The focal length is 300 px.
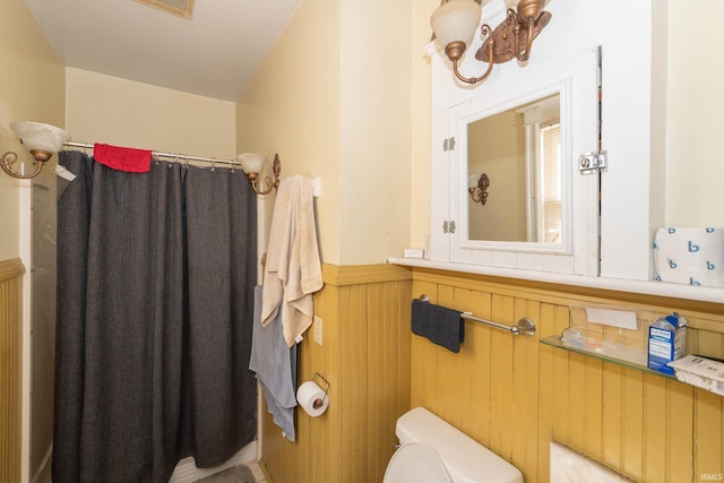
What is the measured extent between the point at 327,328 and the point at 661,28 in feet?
4.37

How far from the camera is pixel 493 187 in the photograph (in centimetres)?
107

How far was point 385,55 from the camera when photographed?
51.1 inches

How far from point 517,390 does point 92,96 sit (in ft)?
10.00

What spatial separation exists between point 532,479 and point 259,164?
182 cm

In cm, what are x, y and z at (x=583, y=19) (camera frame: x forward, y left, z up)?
(81, -59, 59)

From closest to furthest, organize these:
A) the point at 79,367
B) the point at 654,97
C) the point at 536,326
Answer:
the point at 654,97, the point at 536,326, the point at 79,367

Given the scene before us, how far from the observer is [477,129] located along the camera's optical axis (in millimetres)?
1100

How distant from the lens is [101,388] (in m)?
1.58

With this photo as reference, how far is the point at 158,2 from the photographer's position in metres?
1.49

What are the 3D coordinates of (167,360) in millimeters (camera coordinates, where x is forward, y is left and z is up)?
(1729, 1104, -676)

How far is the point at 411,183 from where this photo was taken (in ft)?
4.54

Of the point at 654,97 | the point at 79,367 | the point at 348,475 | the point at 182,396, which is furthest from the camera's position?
the point at 182,396

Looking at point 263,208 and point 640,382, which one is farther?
point 263,208

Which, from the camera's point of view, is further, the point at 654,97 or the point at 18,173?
the point at 18,173

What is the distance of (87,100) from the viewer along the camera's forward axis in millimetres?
2119

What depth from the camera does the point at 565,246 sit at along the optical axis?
0.85 metres

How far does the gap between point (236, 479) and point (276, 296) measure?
133 cm

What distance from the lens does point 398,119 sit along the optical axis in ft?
4.41

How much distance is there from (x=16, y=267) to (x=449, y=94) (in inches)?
77.2

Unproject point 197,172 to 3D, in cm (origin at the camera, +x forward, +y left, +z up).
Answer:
(178, 96, 40)

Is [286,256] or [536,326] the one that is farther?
[286,256]

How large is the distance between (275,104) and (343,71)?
2.41 ft
